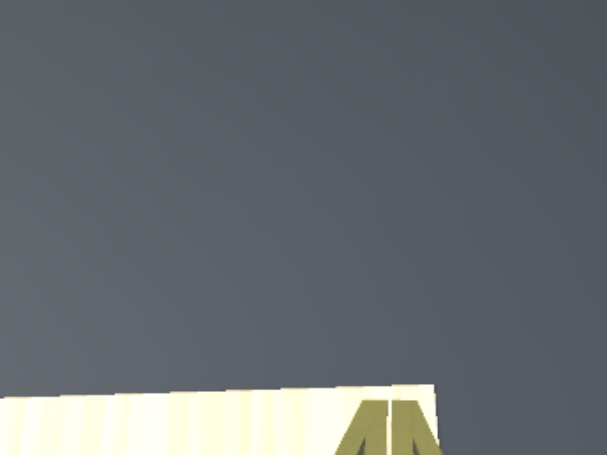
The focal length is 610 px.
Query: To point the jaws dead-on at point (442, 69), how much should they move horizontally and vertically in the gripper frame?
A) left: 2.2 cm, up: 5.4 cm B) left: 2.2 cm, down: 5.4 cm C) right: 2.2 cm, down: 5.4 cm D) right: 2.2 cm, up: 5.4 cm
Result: D
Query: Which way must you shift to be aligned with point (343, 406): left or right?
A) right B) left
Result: B
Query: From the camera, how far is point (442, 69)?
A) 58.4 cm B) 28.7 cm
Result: B
